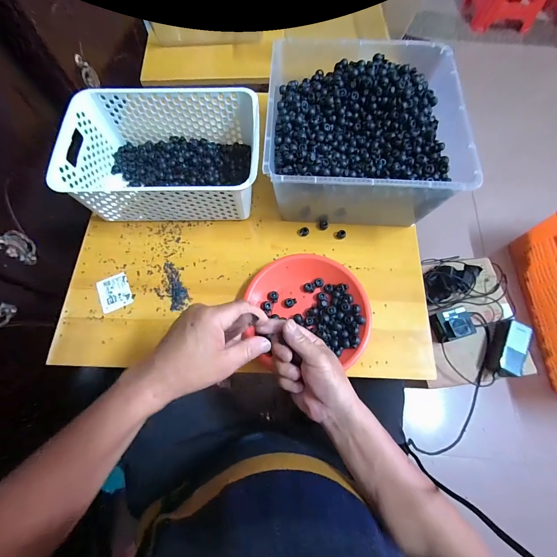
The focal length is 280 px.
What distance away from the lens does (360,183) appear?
388 millimetres

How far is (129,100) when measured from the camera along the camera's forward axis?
49.7 cm

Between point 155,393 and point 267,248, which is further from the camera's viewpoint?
point 267,248

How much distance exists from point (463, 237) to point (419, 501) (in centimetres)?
105.9

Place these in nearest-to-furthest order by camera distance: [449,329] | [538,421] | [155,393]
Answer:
[155,393]
[449,329]
[538,421]

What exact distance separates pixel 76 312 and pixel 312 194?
0.425 meters

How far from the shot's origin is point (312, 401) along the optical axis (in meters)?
0.332

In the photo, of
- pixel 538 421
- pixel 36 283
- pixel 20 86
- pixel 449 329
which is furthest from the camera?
pixel 538 421

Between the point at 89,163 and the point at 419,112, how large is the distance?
0.574 meters

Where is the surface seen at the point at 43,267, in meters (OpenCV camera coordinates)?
(-0.428, -0.020, 0.520)

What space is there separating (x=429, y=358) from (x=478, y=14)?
2.144 metres

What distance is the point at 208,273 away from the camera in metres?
0.492

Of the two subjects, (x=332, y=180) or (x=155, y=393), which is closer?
(x=155, y=393)

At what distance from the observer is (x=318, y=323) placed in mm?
447

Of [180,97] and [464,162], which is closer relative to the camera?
[464,162]

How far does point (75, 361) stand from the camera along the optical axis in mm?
435

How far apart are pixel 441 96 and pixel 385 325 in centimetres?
39.7

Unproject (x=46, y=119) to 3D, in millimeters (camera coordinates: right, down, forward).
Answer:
(-398, -272, 487)

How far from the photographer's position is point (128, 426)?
10.19 inches

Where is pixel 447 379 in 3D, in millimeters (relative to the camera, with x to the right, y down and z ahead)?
(404, 241, 678)

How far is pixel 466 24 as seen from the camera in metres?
1.689

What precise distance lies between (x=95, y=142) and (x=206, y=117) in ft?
0.676

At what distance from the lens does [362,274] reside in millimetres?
486
